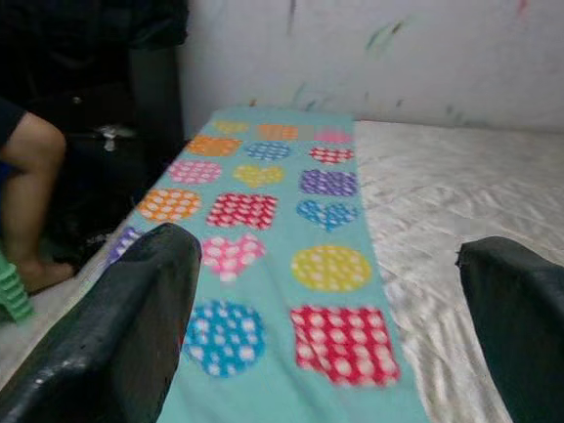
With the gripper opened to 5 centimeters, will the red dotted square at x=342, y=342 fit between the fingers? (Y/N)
N

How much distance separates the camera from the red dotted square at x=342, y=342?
514 millimeters

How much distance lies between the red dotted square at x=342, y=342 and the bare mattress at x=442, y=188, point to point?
581 millimeters

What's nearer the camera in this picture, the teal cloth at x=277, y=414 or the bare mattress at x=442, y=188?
the teal cloth

